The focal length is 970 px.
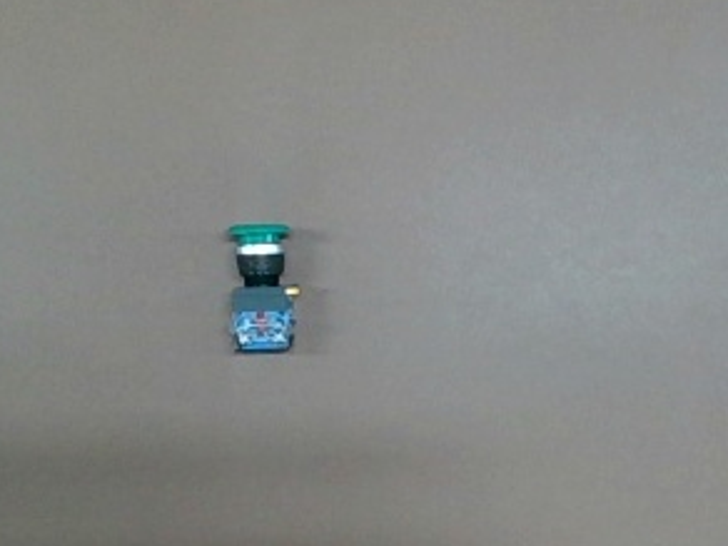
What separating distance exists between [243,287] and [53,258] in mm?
127

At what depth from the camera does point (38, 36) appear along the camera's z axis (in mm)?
654

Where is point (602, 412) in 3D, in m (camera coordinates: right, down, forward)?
(0.156, 0.091, 0.616)

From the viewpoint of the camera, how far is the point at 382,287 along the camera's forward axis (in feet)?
2.07

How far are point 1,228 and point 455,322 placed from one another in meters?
0.29

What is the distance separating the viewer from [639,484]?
2.006 feet

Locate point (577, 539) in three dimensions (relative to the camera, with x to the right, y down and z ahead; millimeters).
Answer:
(140, 176, 614)

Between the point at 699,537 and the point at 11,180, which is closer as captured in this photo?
the point at 699,537

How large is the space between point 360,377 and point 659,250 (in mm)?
212

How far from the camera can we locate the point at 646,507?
0.61 metres

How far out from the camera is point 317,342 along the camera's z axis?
2.076 feet

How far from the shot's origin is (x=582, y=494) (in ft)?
2.02

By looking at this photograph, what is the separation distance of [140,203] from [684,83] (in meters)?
0.36

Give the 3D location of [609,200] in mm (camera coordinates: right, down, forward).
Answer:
(160, -47, 620)

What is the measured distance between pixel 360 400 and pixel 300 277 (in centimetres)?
8.8

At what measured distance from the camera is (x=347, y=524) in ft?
2.06

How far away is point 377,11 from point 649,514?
1.218ft

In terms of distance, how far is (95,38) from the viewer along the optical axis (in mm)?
651

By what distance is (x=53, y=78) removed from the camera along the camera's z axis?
65.2cm
